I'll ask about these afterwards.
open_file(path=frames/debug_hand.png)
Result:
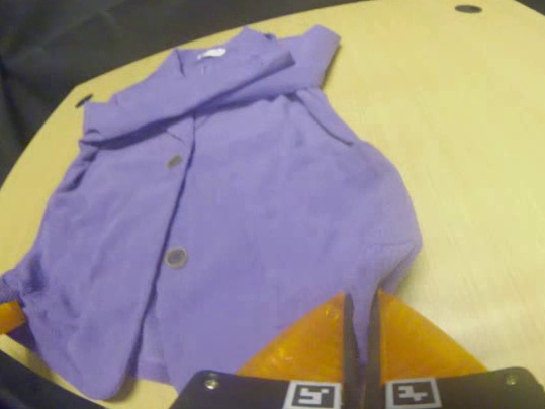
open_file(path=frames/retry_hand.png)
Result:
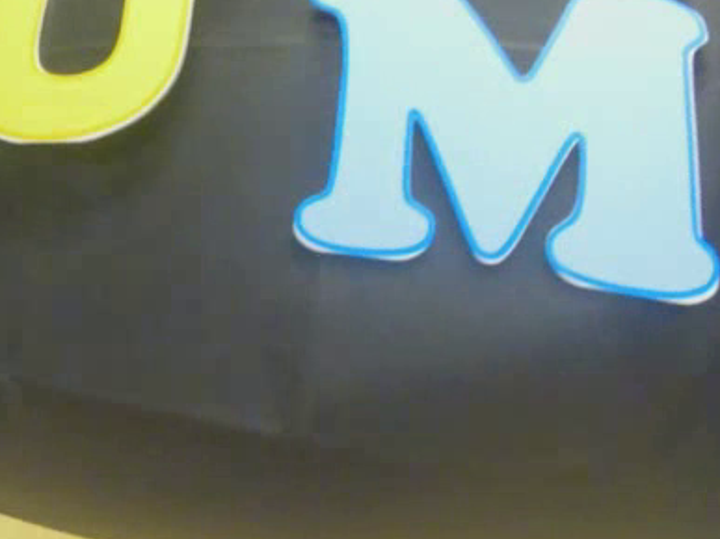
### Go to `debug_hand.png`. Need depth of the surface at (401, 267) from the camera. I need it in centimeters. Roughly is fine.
About 19 centimetres

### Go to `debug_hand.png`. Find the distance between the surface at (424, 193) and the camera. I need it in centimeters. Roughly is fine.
About 23 centimetres

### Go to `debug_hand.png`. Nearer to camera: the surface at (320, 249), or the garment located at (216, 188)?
The surface at (320, 249)

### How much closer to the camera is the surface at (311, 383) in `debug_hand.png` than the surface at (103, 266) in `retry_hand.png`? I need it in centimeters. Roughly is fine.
43 centimetres

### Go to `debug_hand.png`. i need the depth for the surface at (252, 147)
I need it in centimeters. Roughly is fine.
About 32 centimetres

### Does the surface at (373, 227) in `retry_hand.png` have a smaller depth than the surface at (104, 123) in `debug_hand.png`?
Nope

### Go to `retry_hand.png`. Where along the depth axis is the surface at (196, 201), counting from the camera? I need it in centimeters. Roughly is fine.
About 50 centimetres

